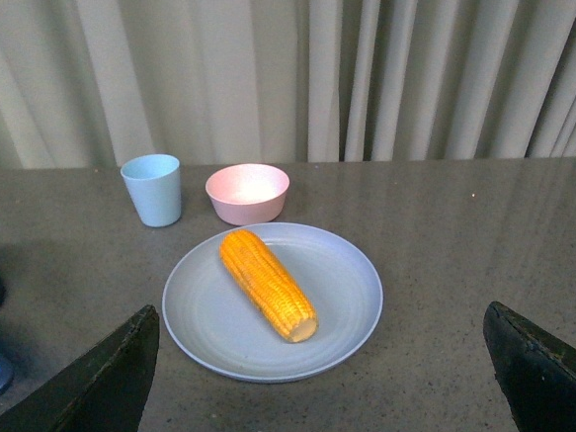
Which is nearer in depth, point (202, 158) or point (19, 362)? point (19, 362)
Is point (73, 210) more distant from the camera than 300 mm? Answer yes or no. yes
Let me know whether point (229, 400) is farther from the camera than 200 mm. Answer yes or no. yes
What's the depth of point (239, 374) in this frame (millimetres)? about 324 mm
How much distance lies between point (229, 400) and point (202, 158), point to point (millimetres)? about 511 mm
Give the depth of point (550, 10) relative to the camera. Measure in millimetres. about 590 mm
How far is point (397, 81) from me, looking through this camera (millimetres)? about 641 mm
